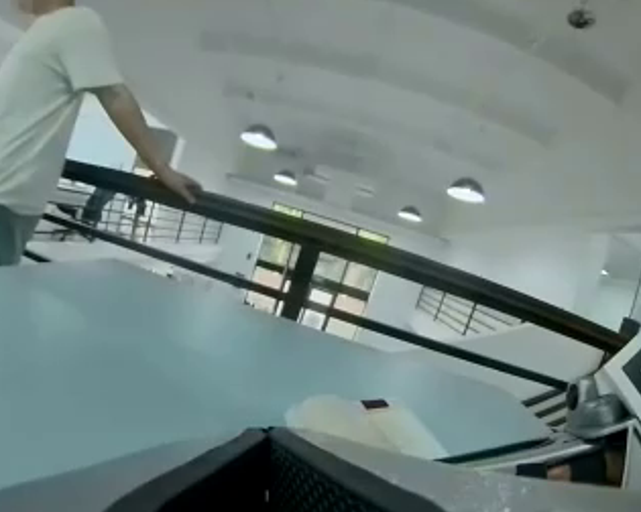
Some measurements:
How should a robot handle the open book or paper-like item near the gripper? Grip it gently by an edge so that the thin sheets don't bend or tear.
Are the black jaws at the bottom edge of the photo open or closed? They look closed
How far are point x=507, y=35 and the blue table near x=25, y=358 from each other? about 4.22 metres
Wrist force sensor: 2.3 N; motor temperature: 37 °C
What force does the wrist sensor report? The wrist sensor reports a force of 2.3 N.
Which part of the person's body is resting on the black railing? Hand
